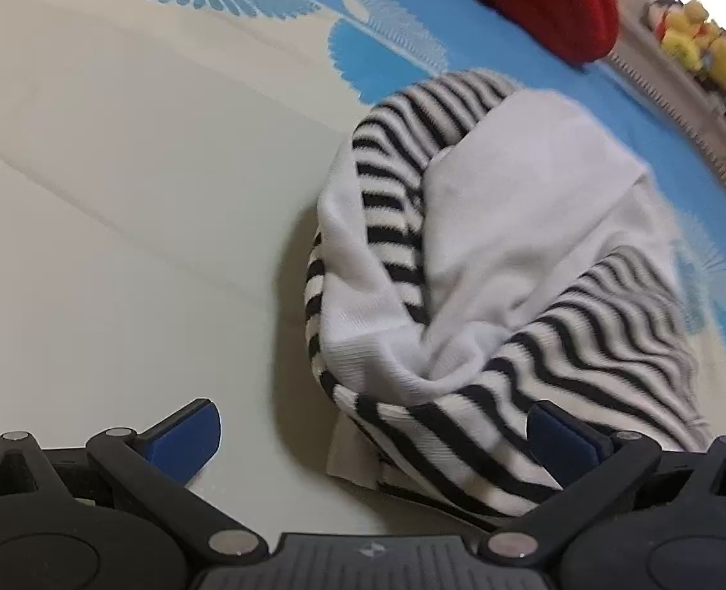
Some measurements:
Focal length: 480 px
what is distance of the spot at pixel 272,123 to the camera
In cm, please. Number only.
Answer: 29.1
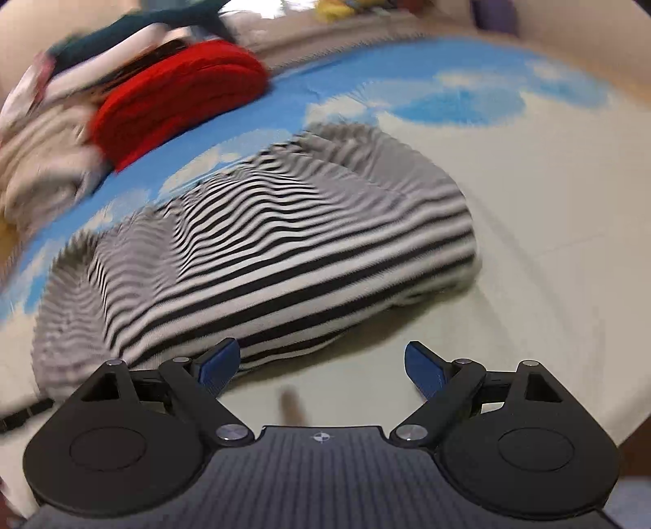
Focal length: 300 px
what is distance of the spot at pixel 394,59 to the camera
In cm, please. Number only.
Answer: 77.7
